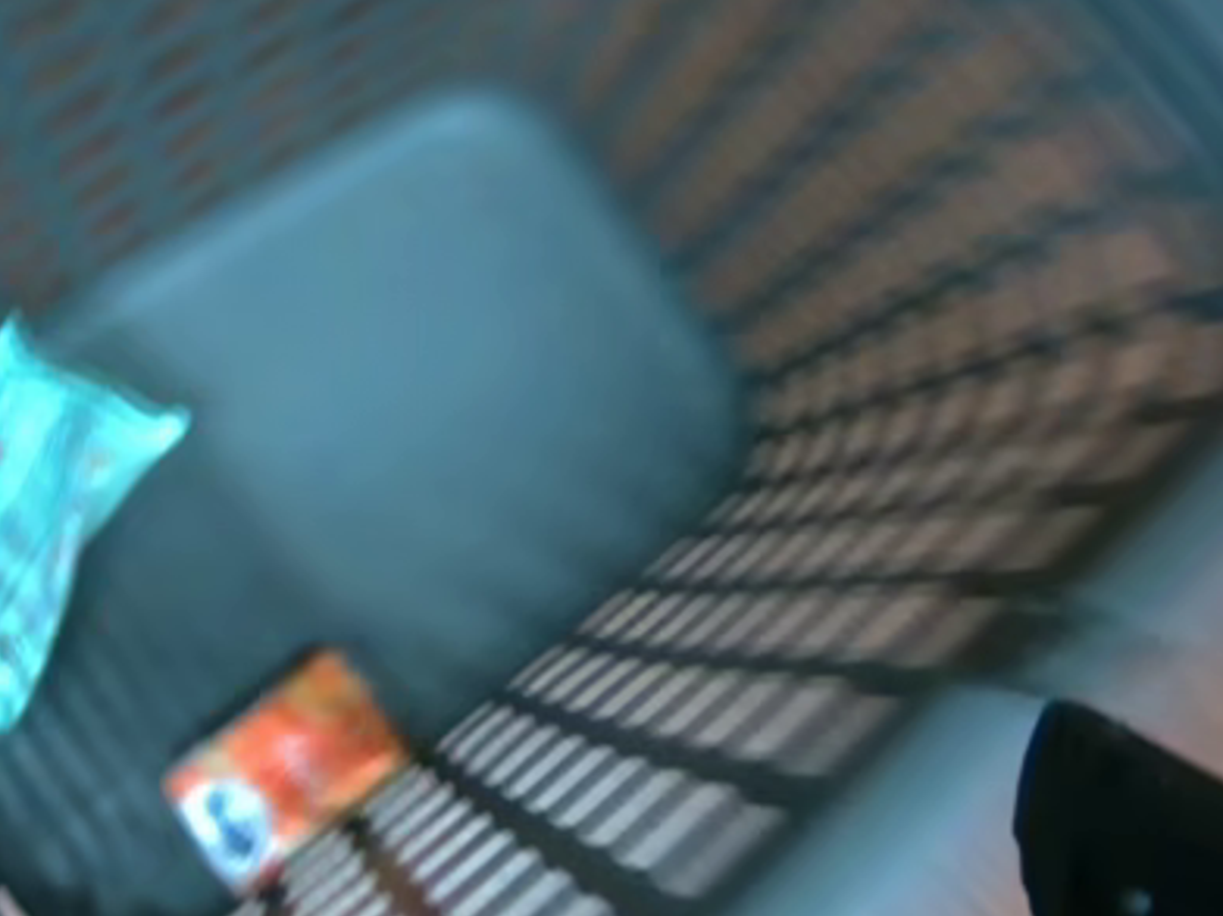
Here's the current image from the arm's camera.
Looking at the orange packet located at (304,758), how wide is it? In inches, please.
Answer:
2.0 inches.
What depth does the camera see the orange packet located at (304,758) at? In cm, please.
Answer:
37.7 centimetres.
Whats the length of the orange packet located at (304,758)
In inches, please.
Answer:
3.2 inches.
